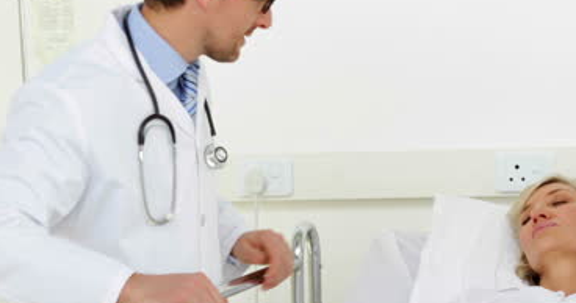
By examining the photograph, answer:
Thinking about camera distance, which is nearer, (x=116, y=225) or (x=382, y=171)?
(x=116, y=225)

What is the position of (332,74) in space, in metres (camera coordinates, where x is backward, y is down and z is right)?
(-2.97, -0.18, 0.10)

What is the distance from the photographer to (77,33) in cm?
316

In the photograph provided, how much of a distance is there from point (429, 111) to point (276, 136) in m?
0.37

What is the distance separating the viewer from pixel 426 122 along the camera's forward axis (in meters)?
2.90

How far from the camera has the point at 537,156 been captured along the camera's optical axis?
110 inches

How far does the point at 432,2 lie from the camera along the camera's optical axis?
9.47 ft

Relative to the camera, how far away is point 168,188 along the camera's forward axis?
1984 millimetres

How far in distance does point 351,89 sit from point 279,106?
0.58 ft

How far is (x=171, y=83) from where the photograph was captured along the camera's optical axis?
2066 mm

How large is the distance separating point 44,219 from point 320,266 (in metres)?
0.96

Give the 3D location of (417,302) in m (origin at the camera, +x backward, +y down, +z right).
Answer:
(-2.48, 0.29, 0.25)

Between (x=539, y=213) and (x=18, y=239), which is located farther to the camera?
(x=539, y=213)

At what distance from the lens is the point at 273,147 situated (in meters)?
3.01

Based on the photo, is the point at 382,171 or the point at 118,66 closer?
the point at 118,66

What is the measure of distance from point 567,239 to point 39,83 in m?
1.03

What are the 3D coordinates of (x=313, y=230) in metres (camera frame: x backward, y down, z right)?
(-2.50, 0.15, 0.05)

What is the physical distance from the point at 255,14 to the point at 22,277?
0.64m

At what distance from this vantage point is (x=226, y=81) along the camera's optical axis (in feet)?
9.97

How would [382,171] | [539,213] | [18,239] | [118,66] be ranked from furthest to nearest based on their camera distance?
[382,171] > [539,213] > [118,66] > [18,239]

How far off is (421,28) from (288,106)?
36 cm

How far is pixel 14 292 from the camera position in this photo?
1.73 metres

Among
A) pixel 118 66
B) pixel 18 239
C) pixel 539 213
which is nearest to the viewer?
pixel 18 239
